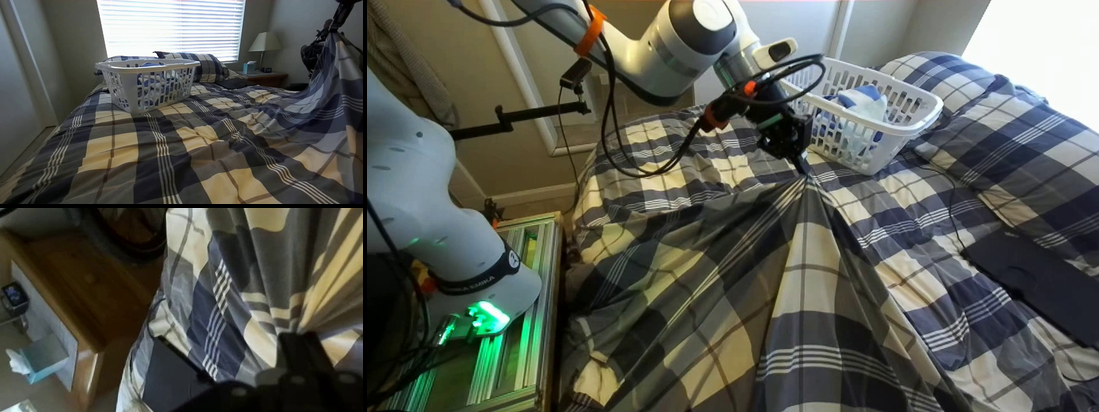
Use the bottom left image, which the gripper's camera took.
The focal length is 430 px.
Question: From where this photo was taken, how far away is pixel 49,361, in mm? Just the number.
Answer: 1732

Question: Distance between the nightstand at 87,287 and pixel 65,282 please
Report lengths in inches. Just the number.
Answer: 3.4

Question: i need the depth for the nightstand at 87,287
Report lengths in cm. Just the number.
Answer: 179.2

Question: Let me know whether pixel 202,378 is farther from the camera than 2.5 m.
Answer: no

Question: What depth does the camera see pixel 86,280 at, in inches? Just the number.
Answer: 71.5

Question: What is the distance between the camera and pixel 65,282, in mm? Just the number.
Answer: 1778

